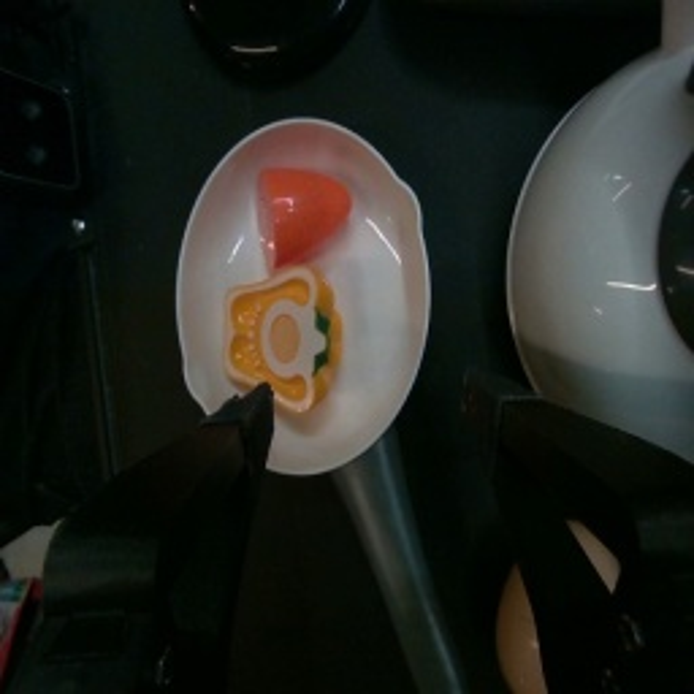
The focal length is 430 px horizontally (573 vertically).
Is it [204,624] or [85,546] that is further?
[204,624]

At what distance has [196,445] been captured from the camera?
0.101m

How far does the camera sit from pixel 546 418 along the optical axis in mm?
104

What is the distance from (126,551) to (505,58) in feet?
0.654

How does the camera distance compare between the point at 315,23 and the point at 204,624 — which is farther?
the point at 315,23

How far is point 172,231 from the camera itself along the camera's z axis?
0.223 metres

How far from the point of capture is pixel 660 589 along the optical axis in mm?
70

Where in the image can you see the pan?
[375,315]

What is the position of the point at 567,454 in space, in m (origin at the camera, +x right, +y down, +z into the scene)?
(0.046, 0.017, 0.089)

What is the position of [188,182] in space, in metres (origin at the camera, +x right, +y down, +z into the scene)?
(-0.083, -0.063, 0.220)

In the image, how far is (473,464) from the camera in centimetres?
19.2

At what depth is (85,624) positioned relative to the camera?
70 mm

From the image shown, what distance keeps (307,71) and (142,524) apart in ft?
0.595

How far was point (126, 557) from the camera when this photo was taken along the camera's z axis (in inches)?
2.77

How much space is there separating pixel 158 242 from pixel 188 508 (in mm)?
172

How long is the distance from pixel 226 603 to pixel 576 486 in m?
0.083

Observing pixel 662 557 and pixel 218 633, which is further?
pixel 218 633

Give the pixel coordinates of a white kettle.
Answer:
(614, 231)

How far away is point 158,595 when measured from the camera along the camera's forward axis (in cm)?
7.1
